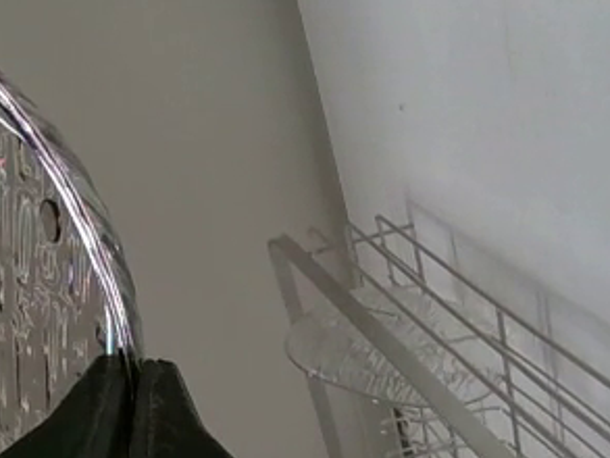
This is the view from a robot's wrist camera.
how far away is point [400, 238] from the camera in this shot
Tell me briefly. The depth is 0.709 meters.
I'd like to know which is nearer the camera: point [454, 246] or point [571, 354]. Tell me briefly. Point [571, 354] is the nearer one.
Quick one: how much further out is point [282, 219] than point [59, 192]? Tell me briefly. The gap is 0.681 meters.
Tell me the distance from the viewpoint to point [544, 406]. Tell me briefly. Roughly 0.570 meters.
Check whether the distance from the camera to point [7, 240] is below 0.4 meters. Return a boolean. true
